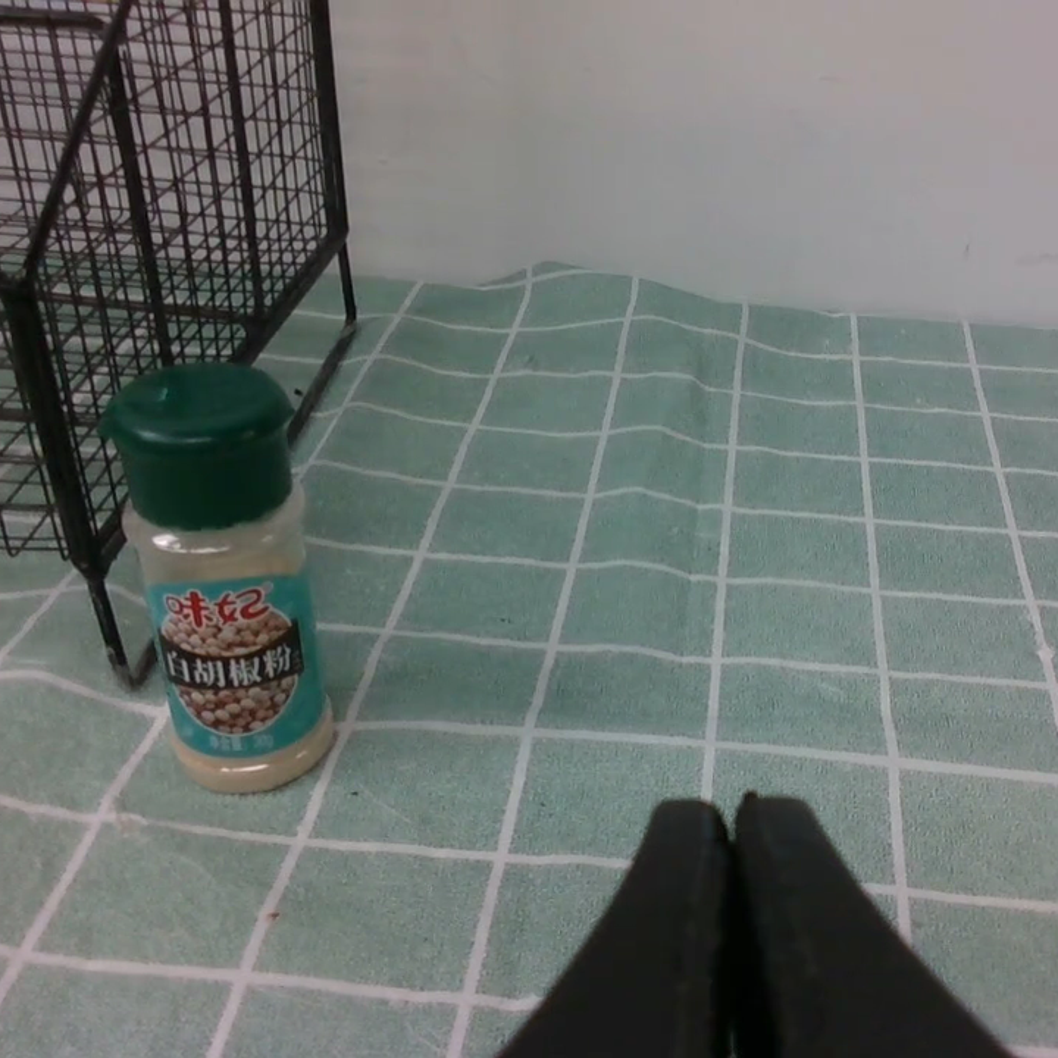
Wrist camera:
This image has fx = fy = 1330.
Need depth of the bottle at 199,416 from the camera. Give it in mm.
285 mm
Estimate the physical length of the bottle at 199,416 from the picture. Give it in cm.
10.7 cm
